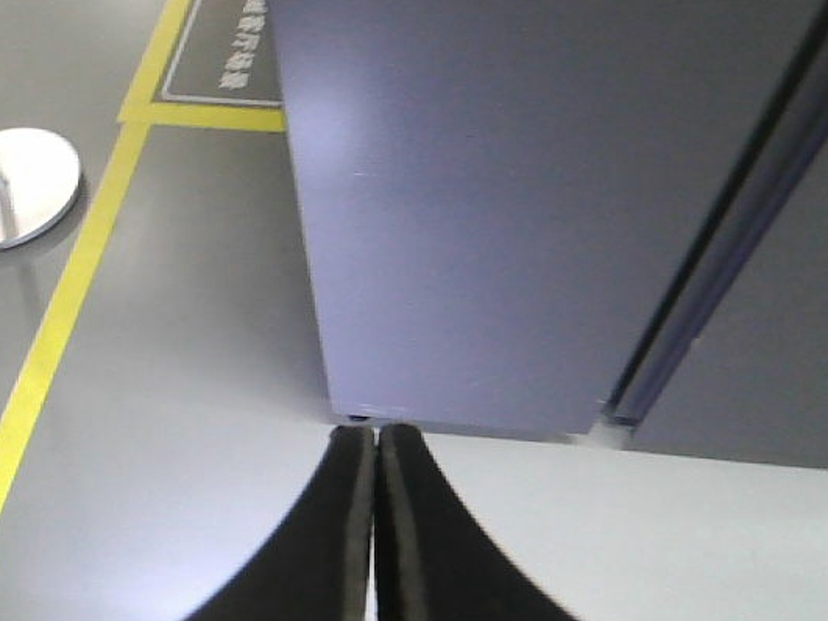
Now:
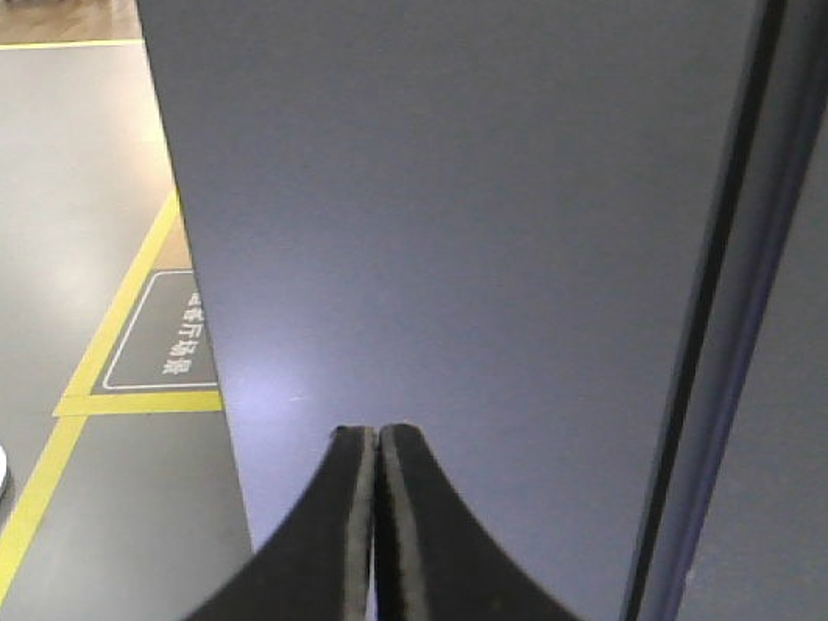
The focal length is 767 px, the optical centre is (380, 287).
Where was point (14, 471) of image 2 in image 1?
[87, 174]
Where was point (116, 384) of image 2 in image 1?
[175, 93]
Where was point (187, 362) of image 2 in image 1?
[244, 77]
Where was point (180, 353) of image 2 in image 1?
[236, 66]
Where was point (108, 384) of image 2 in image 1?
[168, 92]
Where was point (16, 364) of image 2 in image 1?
[77, 62]
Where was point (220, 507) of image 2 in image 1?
[277, 225]
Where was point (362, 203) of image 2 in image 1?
out of view
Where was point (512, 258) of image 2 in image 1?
[586, 61]
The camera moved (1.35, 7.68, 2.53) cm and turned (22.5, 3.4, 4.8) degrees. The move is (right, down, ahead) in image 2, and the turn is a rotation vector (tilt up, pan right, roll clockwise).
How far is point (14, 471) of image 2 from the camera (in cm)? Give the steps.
Same point in image 1: (87, 174)
Lens distortion: small
With the camera's turn undone = (87, 174) rotated by (-22.5, -3.4, -4.8) degrees = (29, 510)
Shift in y = 510 - 471 = 39 px
Pixels from centre = 510 - 287 = 223 px
Depth = (focal length × move down - pixels from centre × move ahead) / shift = (767 × 7.68 - 223 × 2.53) / 39 = (5890.56 - 564.19) / 39 = 5326.37 / 39 = 136.6 cm
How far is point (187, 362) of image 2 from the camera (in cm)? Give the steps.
Same point in image 1: (244, 77)
Lens distortion: small
With the camera's turn undone = (244, 77) rotated by (-22.5, -3.4, -4.8) degrees = (196, 397)
Shift in y = 397 - 362 = 35 px
Pixels from centre = 397 - 287 = 110 px
Depth = (focal length × move down - pixels from centre × move ahead) / shift = (767 × 7.68 - 110 × 2.53) / 35 = (5890.56 - 278.3) / 35 = 5612.26 / 35 = 160.4 cm
